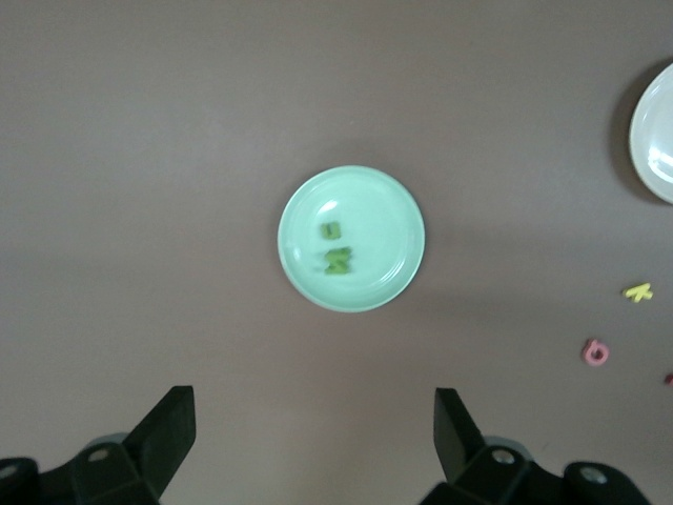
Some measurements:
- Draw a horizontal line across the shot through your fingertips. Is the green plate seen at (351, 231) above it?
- Yes
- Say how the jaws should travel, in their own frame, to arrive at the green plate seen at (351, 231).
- Right by 26 millimeters, up by 61 millimeters, forward by 421 millimeters
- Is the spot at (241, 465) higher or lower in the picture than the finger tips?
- Lower
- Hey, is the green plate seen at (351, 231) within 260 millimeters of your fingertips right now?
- No
